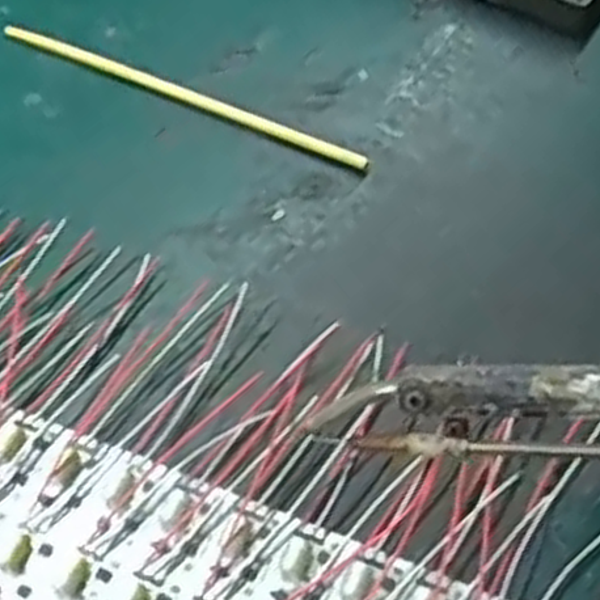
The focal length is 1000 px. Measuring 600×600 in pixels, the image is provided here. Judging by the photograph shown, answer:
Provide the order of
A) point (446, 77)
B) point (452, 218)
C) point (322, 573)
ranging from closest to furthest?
1. point (322, 573)
2. point (452, 218)
3. point (446, 77)

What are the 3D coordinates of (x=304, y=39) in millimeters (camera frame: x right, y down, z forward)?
(2, -130, 501)

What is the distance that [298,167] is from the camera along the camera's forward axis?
44.7cm

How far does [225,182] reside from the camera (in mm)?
441

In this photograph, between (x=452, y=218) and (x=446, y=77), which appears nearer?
(x=452, y=218)

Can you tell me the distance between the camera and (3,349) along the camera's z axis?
0.385m

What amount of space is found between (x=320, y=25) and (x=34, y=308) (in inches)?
8.45

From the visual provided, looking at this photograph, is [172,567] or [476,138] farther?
[476,138]

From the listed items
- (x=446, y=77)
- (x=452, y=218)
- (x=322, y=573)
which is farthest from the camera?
(x=446, y=77)

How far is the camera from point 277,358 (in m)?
0.389

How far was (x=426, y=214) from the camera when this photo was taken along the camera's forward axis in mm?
434

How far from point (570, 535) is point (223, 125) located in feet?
0.769

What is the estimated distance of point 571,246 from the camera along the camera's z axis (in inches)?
16.74

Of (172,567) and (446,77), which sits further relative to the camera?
(446,77)

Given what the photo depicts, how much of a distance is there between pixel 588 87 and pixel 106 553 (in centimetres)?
31.2

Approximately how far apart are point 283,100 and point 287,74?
0.018m

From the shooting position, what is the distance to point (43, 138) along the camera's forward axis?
45.6 cm

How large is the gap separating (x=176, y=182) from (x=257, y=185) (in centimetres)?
3.6

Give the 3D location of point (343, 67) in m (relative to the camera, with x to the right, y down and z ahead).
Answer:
(0.021, -0.113, 0.486)

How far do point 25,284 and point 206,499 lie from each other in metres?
0.118

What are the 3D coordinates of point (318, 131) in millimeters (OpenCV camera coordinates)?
(9, -78, 462)

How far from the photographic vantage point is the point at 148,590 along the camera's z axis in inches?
13.16

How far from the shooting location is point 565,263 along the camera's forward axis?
41.9 cm
